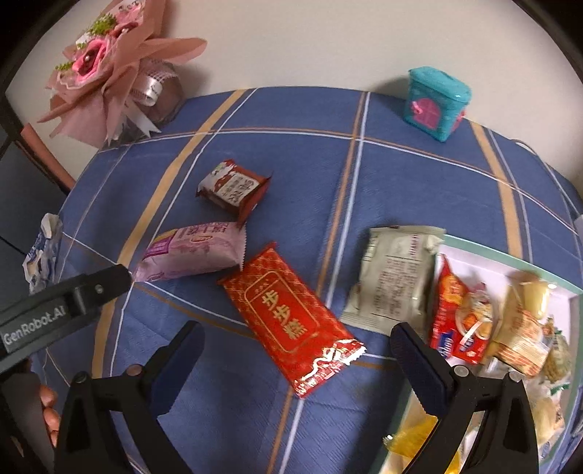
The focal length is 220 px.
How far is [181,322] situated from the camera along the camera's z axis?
179 millimetres

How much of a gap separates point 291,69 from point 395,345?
423 millimetres

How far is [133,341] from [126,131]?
16.63 inches

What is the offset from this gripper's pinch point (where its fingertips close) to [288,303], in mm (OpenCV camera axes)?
(-6, -1, 37)

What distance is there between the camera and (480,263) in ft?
0.510

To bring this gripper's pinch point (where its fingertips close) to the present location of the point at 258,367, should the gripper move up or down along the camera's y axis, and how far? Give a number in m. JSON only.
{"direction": "down", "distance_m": 0.050}

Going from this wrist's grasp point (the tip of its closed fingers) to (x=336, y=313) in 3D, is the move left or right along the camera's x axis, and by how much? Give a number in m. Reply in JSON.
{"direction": "right", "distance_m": 0.031}

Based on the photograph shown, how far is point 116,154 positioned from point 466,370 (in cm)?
59.4

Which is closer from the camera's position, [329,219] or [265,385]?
[265,385]

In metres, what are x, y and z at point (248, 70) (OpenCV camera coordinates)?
(-0.087, -0.346, 0.304)

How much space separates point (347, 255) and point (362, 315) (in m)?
0.052

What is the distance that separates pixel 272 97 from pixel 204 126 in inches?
4.88

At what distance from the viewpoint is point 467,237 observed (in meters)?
0.175

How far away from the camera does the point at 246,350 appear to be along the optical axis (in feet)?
0.541

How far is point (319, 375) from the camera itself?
146mm

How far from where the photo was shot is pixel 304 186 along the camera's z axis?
0.710ft

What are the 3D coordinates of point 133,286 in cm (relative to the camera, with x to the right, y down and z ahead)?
(-17.7, 3.3, 19.8)

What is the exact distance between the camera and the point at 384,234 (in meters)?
0.168

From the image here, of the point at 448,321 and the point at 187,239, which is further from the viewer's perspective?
the point at 187,239

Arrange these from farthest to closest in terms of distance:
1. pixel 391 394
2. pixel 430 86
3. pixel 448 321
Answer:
pixel 430 86
pixel 391 394
pixel 448 321

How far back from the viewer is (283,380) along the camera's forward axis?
0.500 feet

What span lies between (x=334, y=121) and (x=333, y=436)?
344mm

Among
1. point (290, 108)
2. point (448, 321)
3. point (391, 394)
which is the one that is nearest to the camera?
point (448, 321)

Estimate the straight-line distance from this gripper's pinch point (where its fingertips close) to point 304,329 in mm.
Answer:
34

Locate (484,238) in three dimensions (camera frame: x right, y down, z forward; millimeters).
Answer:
(198, -19, 171)

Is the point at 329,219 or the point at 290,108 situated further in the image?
the point at 290,108

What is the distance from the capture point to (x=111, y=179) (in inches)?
11.55
